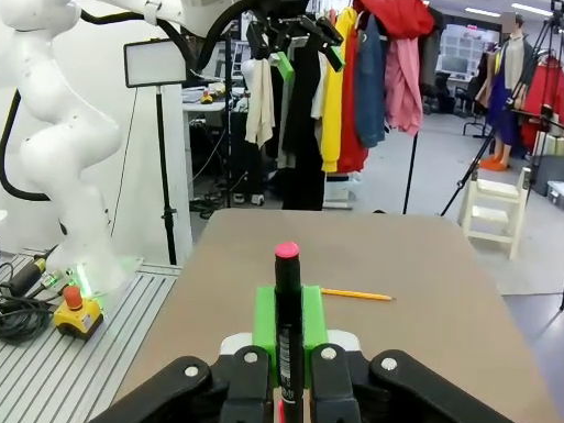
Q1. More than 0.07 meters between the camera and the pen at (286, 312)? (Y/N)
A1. Y

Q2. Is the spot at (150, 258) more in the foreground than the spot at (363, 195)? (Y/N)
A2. Y

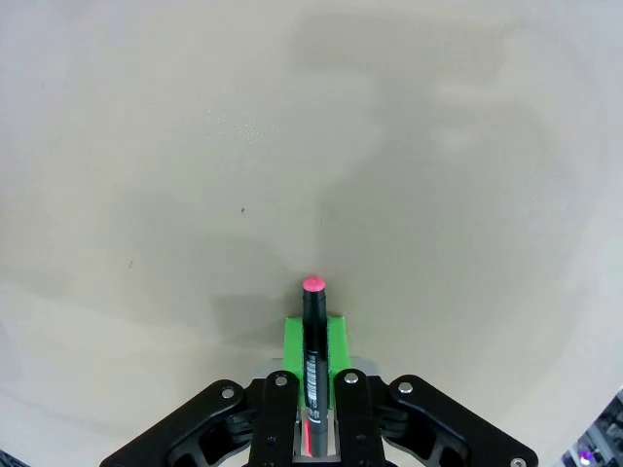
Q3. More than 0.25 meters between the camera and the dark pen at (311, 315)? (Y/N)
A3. N

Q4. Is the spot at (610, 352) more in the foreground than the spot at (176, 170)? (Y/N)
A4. N

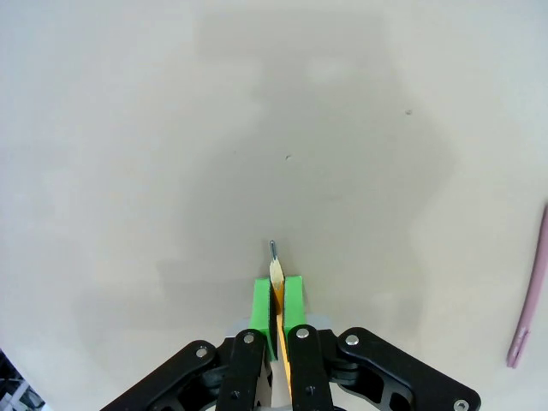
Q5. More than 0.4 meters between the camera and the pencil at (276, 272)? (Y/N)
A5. N

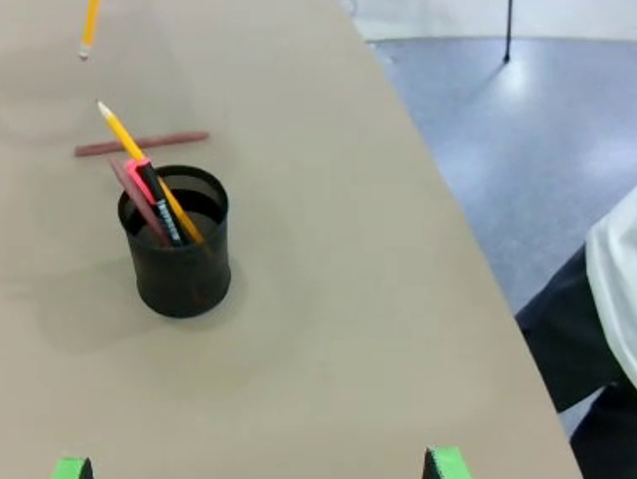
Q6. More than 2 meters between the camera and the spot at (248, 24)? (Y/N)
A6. N

